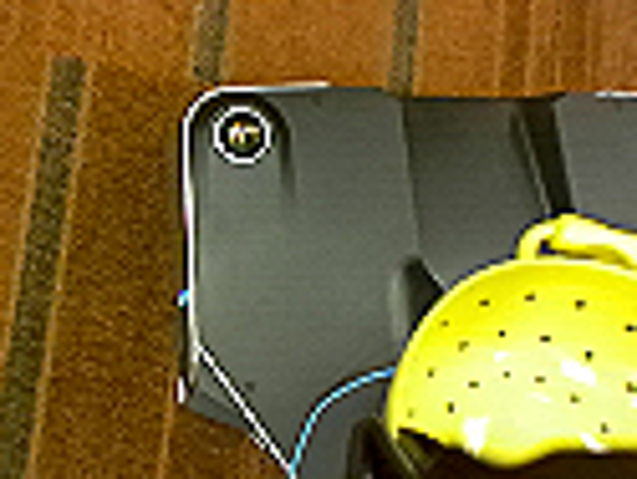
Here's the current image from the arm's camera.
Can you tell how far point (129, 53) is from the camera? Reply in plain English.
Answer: That's 68.3 cm.
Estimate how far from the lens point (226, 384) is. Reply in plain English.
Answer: 41.0 cm.
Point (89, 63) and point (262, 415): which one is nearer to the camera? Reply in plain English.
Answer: Point (262, 415), I think.
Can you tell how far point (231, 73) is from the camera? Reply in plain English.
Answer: Roughly 72.3 cm from the viewpoint.
